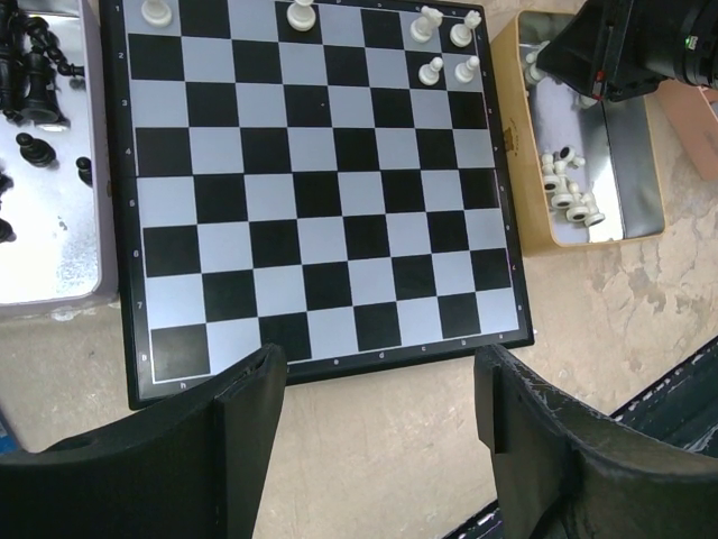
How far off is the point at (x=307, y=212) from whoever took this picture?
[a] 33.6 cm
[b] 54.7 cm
a
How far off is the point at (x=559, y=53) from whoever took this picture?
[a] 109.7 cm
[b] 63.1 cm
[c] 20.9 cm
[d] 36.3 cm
d
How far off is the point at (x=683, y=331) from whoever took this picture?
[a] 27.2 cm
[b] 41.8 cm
b
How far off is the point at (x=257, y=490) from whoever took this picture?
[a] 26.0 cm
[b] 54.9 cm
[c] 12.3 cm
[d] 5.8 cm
c
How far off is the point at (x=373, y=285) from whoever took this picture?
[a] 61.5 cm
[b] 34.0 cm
b
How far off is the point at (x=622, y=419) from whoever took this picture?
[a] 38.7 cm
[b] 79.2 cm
a
